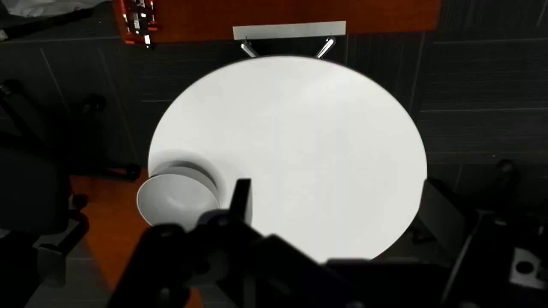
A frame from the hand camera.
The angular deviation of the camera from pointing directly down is 32°.
